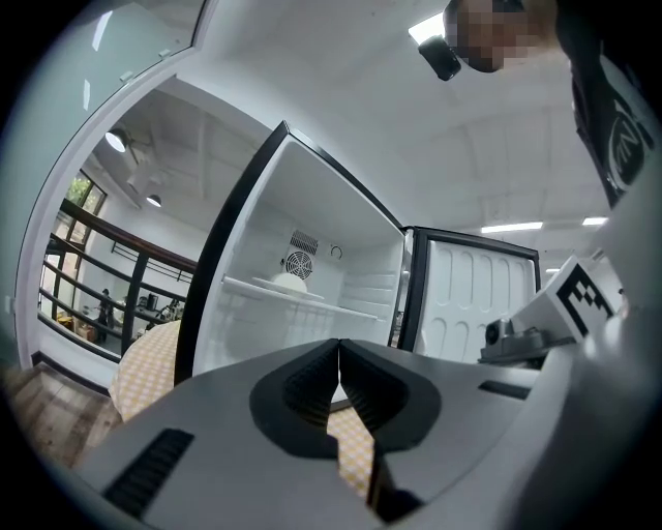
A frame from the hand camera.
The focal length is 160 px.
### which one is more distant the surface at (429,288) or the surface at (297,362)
Looks like the surface at (429,288).

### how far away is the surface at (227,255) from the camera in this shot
The camera is 15.5 centimeters from the surface at (227,255).

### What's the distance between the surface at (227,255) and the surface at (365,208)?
I'd say 29.2 centimeters.

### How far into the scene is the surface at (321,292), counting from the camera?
I'd say 47.8 centimeters.

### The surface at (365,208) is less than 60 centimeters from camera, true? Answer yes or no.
yes

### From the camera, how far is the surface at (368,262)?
The camera is 47.0 centimeters from the surface at (368,262).

